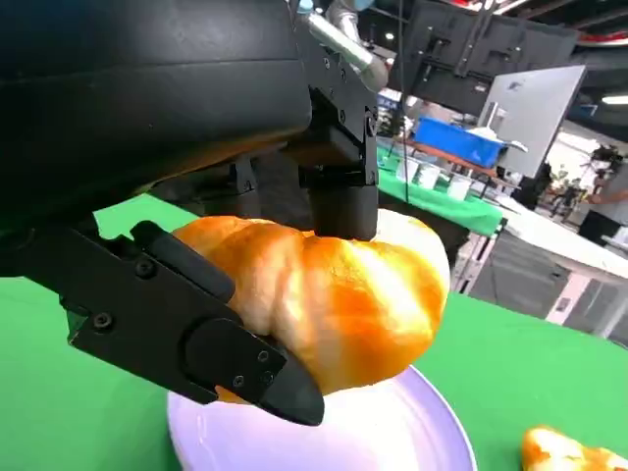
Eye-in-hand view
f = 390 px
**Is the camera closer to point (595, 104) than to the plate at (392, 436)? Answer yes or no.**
no

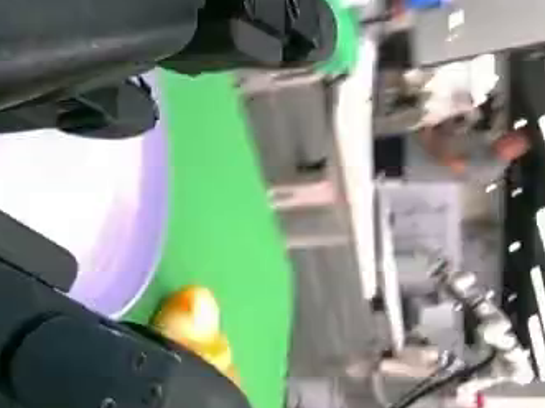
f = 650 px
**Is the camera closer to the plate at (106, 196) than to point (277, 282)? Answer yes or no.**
yes

